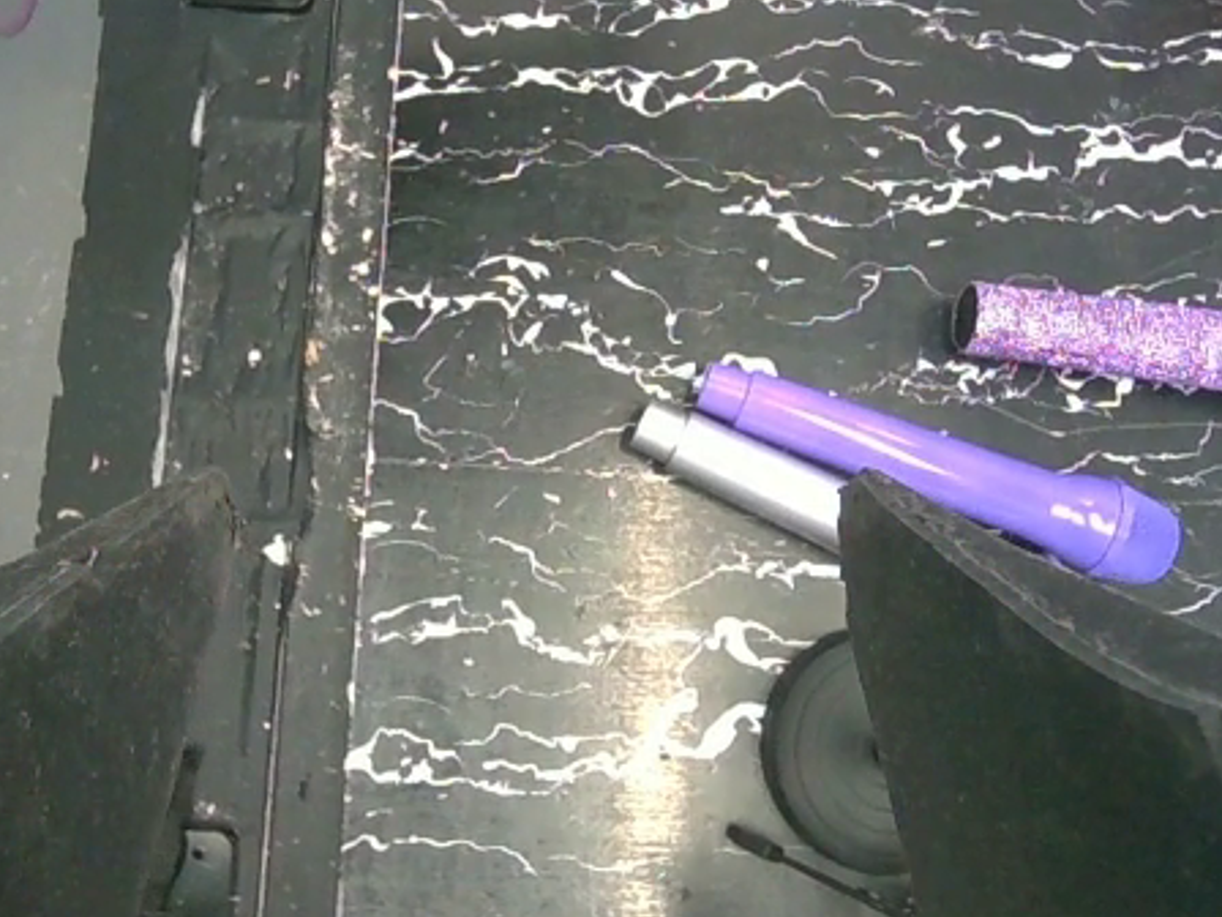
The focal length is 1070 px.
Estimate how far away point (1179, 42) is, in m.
0.604
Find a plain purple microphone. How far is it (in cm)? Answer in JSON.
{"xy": [1095, 522], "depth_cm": 49.4}
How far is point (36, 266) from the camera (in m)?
0.533
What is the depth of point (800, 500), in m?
0.503
